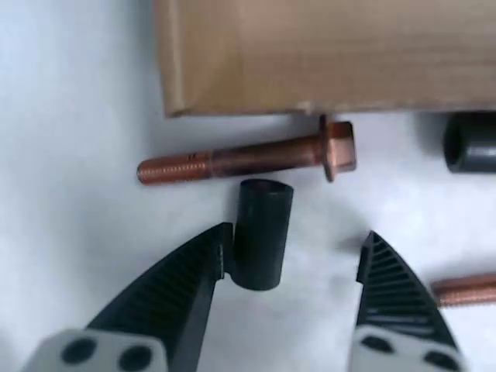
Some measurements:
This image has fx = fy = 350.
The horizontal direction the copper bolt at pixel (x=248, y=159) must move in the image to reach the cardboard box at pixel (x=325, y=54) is right.
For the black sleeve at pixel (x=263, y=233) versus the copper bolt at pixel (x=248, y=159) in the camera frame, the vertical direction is down.
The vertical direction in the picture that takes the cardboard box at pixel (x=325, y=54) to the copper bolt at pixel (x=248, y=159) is down.
